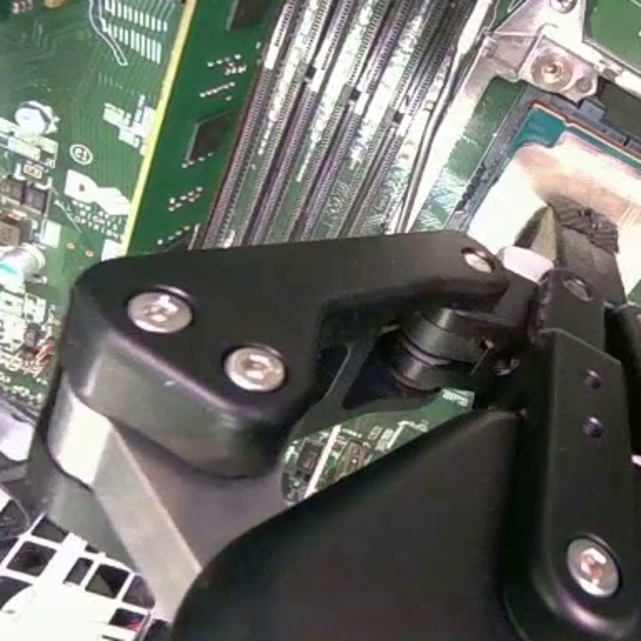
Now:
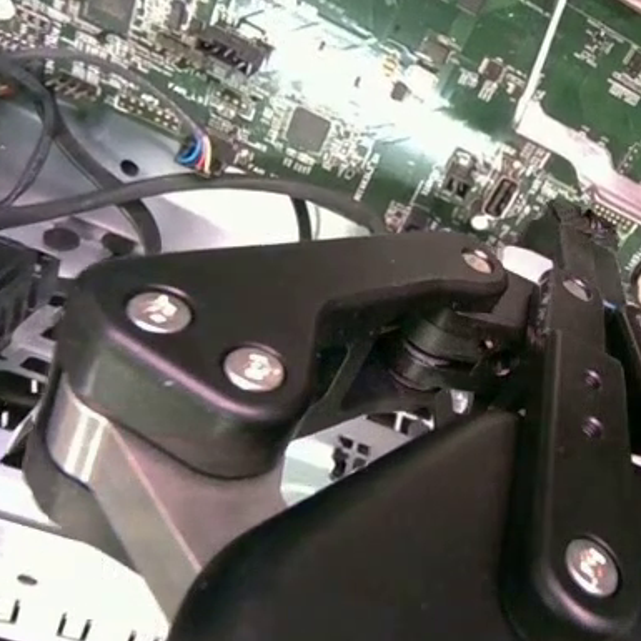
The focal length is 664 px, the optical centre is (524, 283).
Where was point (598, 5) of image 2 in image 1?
hidden
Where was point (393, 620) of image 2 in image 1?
on the gripper
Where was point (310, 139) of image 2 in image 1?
hidden
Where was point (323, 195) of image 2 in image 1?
hidden
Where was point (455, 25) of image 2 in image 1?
hidden
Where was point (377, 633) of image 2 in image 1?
on the gripper
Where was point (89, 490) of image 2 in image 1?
on the gripper
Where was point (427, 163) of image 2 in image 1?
hidden
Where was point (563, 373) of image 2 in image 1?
on the gripper
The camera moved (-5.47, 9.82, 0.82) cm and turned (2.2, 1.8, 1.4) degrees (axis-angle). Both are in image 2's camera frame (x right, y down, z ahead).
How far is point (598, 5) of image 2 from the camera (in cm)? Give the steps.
Match in image 1: hidden, so can't triangulate
Depth by eye ≈ 17.8 cm
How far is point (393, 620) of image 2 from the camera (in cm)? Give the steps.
Match in image 1: it moves with the camera, so can't triangulate
Depth by eye ≈ 5.6 cm
